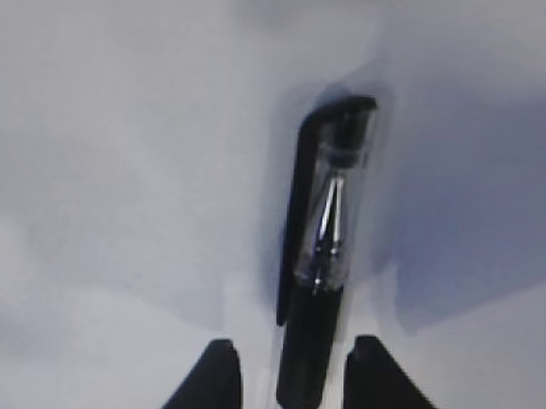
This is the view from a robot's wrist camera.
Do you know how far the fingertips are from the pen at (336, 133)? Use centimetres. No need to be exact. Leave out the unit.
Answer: 4
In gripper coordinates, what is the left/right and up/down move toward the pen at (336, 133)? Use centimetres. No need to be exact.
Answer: right: 1 / up: 4
